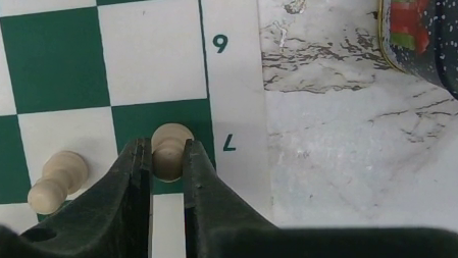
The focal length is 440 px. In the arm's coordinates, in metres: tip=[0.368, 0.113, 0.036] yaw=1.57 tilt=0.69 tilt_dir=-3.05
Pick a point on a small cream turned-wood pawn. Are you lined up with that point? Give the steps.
Small cream turned-wood pawn: at (63, 171)
Where the gripper would land if it went straight down: (174, 134)
Error right in the picture ~ -0.041 m
Error up in the picture ~ -0.012 m
Picture right, in the arm's axes = (cos(yaw), sin(yaw)) = (cos(1.57), sin(1.57)) = (0.001, 1.000)
Picture up, in the arm's axes = (-sin(yaw), cos(yaw)) = (-1.000, 0.001)
Move = error right * picture right + error up * picture up = -0.041 * (0.001, 1.000) + (-0.012) * (-1.000, 0.001) = (0.012, -0.041) m
Target = tip + move = (0.368, 0.113) + (0.012, -0.041) = (0.380, 0.072) m
Distance to move = sqrt(0.012**2 + (-0.041)**2) = 0.043 m
Lined up (within 0.02 m)? 0.043 >= 0.02, so no
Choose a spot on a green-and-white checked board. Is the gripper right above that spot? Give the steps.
Green-and-white checked board: at (3, 7)
Where the gripper would land if it went straight down: (174, 134)
Error right in the picture ~ -0.062 m
Error up in the picture ~ 0.048 m
Picture right, in the arm's axes = (cos(yaw), sin(yaw)) = (cos(1.57), sin(1.57)) = (0.001, 1.000)
Picture up, in the arm's axes = (-sin(yaw), cos(yaw)) = (-1.000, 0.001)
Move = error right * picture right + error up * picture up = -0.062 * (0.001, 1.000) + 0.048 * (-1.000, 0.001) = (-0.048, -0.062) m
Target = tip + move = (0.368, 0.113) + (-0.048, -0.062) = (0.320, 0.051) m
Distance to move = sqrt((-0.048)**2 + (-0.062)**2) = 0.078 m
Lined up (within 0.02 m)? 0.078 >= 0.02, so no
